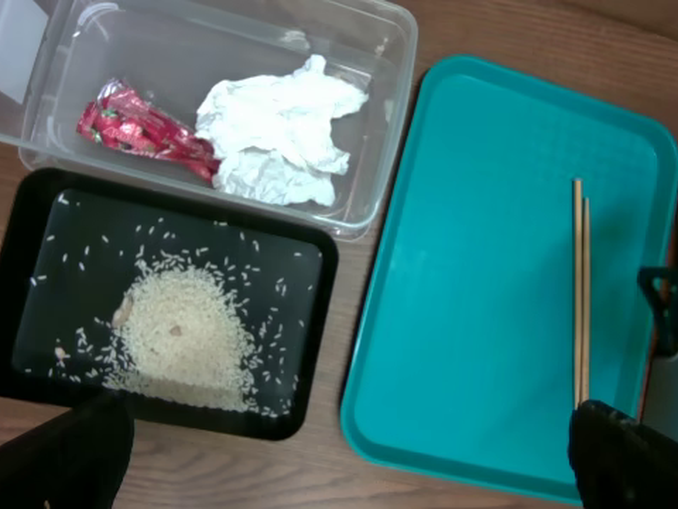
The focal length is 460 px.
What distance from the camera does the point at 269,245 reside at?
438mm

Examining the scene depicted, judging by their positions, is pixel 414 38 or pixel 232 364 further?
pixel 232 364

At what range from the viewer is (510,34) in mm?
491

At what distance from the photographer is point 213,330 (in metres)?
0.43

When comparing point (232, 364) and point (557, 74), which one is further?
point (557, 74)

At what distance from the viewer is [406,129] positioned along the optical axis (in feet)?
1.53

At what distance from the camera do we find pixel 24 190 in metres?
0.39

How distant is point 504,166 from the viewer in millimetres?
478

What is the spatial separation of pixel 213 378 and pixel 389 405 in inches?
6.63

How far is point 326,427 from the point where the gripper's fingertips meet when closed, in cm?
36.8

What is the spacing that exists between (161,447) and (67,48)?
0.37 metres

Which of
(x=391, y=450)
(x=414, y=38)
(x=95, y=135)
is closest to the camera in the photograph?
(x=414, y=38)

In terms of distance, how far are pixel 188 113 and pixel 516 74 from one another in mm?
333

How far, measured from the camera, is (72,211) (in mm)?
417

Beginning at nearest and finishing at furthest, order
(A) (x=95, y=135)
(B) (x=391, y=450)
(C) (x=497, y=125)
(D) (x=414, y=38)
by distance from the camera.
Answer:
1. (D) (x=414, y=38)
2. (A) (x=95, y=135)
3. (B) (x=391, y=450)
4. (C) (x=497, y=125)

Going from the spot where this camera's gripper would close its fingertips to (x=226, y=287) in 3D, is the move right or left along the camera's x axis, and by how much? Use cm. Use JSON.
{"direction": "left", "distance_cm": 10.6}

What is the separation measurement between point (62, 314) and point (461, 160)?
1.329 feet

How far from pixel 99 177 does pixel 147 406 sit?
20.7 centimetres

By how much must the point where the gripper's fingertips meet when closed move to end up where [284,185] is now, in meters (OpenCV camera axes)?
(-0.051, -0.096, 0.323)

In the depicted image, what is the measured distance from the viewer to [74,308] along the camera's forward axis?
41.2 cm

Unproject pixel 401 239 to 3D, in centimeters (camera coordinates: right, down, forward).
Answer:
(6.3, -1.5, 45.8)

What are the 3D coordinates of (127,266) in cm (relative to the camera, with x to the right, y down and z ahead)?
(-19.1, 1.1, 42.0)

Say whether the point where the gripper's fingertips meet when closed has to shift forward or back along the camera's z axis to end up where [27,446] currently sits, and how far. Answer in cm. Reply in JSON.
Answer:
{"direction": "back", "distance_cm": 2.6}

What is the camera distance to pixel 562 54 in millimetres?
498

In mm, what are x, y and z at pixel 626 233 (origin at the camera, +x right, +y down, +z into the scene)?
(316, -22, 492)

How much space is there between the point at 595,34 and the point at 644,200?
19.5 cm

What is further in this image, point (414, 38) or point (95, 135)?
point (95, 135)
